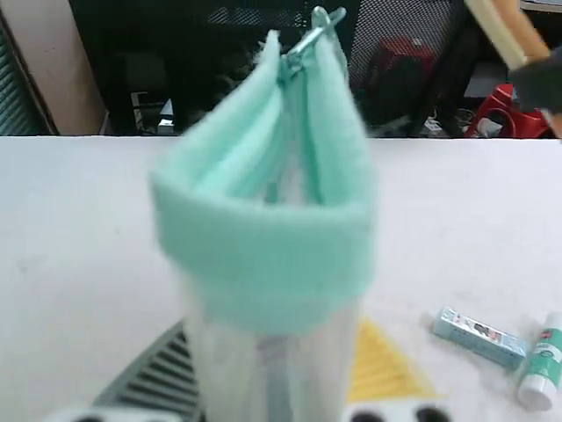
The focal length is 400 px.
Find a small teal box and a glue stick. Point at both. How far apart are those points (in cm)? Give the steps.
Small teal box: at (479, 334), depth ≈ 26.9 cm
Glue stick: at (540, 362), depth ≈ 25.5 cm
Gap in the image plane ≈ 3.6 cm
Depth gap = 26.9 - 25.5 = 1.4 cm
Distance = √(gap in the image plane² + depth gap²) = √(3.6² + 1.4²) = 3.9 cm
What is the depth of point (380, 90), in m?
0.63
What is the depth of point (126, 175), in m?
0.39
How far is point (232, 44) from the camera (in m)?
0.54
